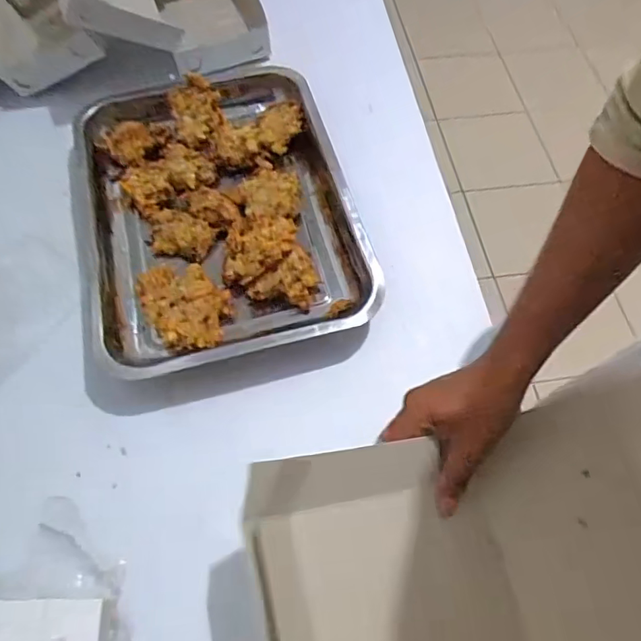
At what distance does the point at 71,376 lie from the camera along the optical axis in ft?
1.544

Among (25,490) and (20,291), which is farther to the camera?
(20,291)

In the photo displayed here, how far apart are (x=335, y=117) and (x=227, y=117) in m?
0.235

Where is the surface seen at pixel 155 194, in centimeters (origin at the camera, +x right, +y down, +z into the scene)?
(-16.8, -12.8, 53.4)

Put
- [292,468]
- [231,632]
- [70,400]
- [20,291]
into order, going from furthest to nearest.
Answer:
[20,291] > [70,400] > [231,632] > [292,468]

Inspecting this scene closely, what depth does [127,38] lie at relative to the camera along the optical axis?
0.573m

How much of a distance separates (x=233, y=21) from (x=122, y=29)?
7.95 inches

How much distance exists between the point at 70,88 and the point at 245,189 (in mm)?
260

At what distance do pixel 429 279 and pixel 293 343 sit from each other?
548mm

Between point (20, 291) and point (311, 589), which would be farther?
point (20, 291)

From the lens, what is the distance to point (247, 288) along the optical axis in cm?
49.1

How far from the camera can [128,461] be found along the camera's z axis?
43.9 cm

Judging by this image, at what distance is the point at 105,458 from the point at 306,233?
0.275 m

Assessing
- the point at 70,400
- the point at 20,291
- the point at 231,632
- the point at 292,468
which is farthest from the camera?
the point at 20,291

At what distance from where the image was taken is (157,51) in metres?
0.598

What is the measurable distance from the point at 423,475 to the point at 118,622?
24.6 cm

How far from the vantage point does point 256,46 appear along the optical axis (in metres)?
0.638

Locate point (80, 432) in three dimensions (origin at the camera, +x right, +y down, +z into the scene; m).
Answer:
(-0.205, 0.095, 0.449)

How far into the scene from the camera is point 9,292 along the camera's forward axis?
51.1 centimetres

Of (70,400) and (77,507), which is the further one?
(70,400)

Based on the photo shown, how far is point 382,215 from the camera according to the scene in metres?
0.904

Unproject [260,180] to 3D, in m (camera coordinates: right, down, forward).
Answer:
(-0.062, -0.146, 0.547)

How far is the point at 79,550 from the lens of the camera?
40.1cm
